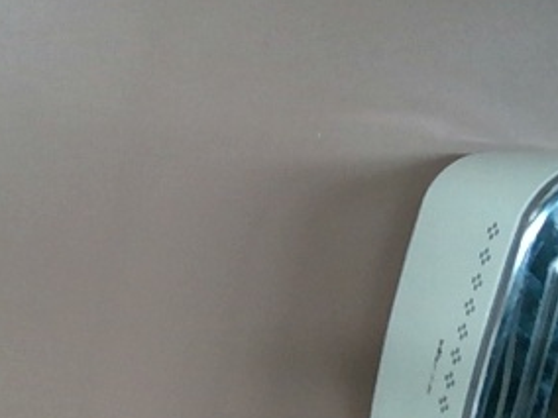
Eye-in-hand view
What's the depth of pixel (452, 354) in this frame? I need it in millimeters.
Approximately 401 mm.

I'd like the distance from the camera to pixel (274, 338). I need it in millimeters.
Approximately 532 mm.

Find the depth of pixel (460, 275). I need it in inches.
Approximately 16 in.

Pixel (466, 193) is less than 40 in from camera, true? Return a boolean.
True

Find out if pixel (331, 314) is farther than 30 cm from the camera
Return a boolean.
True

